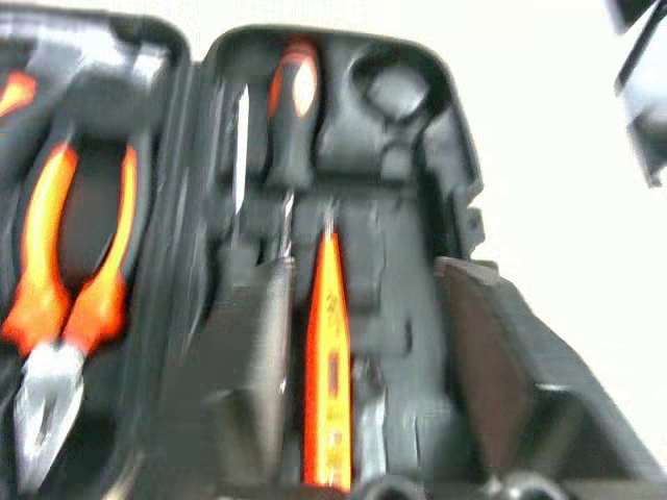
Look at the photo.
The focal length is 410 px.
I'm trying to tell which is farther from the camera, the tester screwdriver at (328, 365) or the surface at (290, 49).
surface at (290, 49)

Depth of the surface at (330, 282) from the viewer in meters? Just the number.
0.172

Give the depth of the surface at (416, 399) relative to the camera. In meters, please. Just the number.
0.165

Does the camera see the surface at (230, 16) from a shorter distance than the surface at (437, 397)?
No

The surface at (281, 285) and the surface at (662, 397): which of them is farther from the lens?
surface at (662, 397)

